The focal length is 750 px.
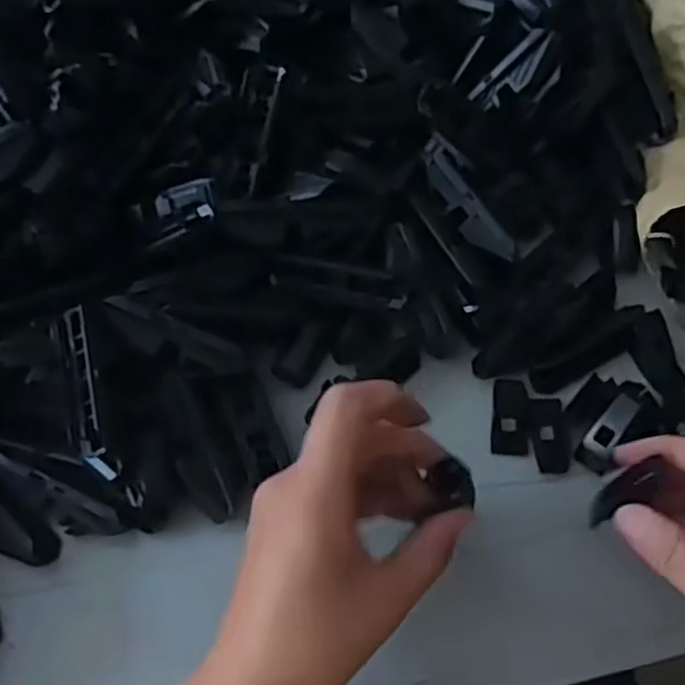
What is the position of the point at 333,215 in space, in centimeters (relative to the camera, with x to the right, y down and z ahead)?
(-0.3, -6.1, 38.5)

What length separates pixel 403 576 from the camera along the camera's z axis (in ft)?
0.880

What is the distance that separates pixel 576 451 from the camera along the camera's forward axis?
36.7 cm

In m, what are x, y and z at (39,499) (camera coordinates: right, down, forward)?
(-0.142, 0.076, 0.360)

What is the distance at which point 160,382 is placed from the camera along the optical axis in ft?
1.178

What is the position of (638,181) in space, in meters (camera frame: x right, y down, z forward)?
(0.164, -0.086, 0.413)

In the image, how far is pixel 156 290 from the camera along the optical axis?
38.4cm

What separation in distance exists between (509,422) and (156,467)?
17.4cm

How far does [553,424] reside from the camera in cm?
37.5

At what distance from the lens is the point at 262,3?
42.4 cm

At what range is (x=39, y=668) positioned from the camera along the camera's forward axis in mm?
338

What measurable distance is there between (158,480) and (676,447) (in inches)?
8.78

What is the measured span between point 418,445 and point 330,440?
66 millimetres

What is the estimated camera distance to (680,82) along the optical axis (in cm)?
44.5

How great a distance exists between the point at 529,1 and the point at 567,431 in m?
0.234

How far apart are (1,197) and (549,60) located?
28.8 centimetres

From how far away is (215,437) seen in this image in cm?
35.6
